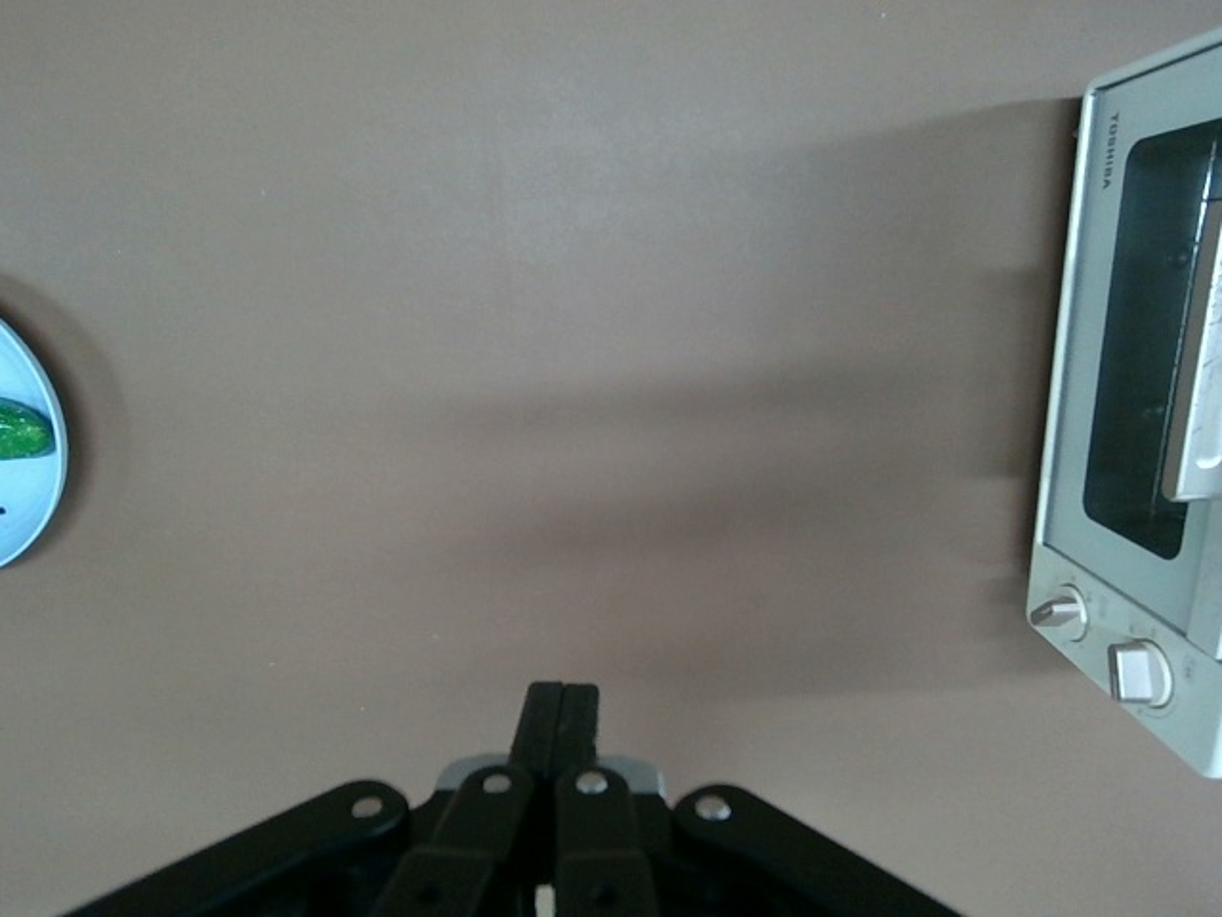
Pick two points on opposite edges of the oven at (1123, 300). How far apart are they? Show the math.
Physical span ≈ 35.5 cm
Edges: (1123, 69), (1123, 703)
Apparent span = 703 − 69 = 634 px
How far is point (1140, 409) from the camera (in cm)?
41.3
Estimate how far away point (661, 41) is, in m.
0.467
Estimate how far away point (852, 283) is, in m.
0.503
